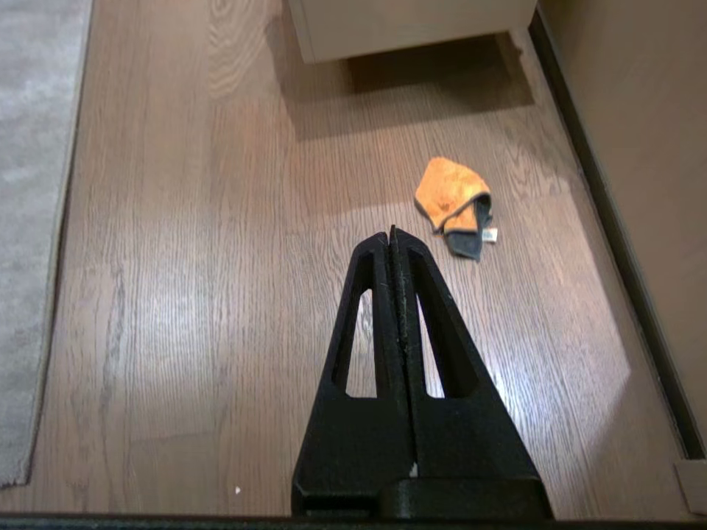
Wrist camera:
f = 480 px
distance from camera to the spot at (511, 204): 30.9 in
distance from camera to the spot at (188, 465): 26.1 in
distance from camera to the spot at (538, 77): 35.0 in
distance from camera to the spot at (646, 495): 24.2 in
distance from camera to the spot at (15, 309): 30.0 in
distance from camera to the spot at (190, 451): 26.4 in
